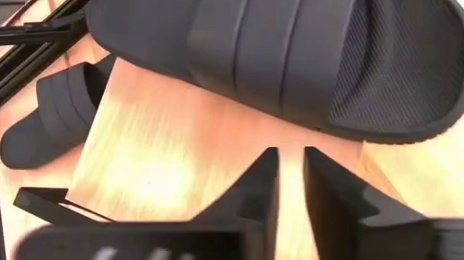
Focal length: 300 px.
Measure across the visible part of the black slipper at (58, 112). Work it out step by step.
Physical size ≈ 18.0 cm
Edge pixels: (24, 168), (90, 64)
Size in the image = √((90 − 24)² + (168 − 64)²) = 123 px
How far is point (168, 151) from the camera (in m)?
0.187
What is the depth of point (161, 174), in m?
0.184
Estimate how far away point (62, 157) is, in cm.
43.4
